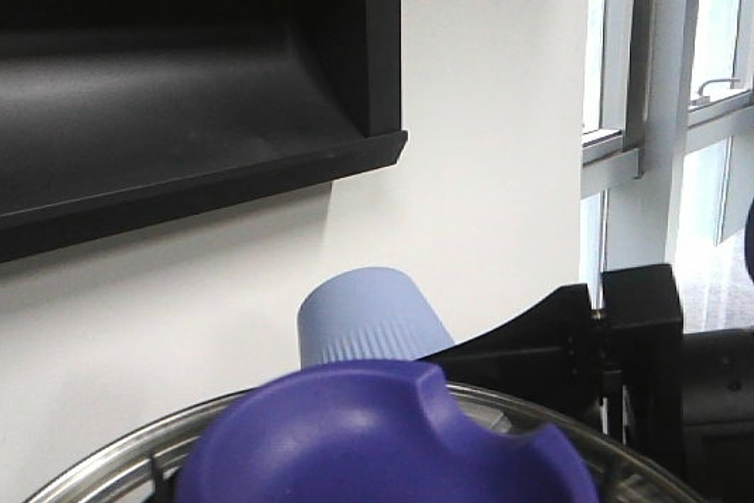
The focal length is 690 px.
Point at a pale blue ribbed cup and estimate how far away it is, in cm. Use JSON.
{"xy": [372, 311], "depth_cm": 27.5}
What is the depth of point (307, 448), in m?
0.12
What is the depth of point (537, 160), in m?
0.74
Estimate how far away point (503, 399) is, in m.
0.20
